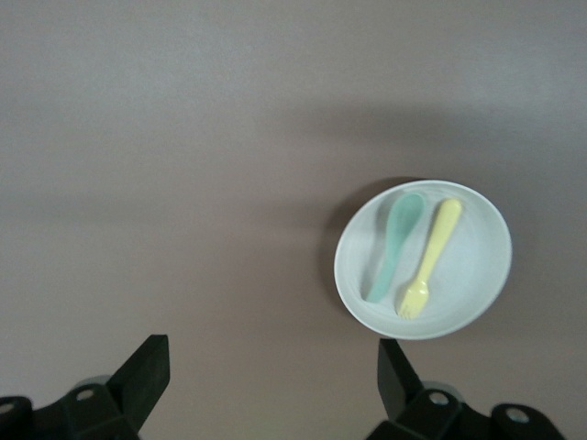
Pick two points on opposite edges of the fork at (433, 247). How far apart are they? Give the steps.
True size: about 16.0 cm
Opposite edges: (407, 318), (453, 198)
Size in pixels = sqrt((453 - 407)^2 + (318 - 198)^2) = 129 px
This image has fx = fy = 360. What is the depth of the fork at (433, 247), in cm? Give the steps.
Distance = focal length * true size / size in pixels = 360 * 16.0 / 129 = 44.7 cm
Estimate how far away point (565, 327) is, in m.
0.459
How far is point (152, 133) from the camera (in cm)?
37.8
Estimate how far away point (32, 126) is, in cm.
37.5
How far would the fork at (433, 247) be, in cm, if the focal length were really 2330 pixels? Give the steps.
Distance = focal length * true size / size in pixels = 2330 * 16.0 / 129 = 289.0 cm
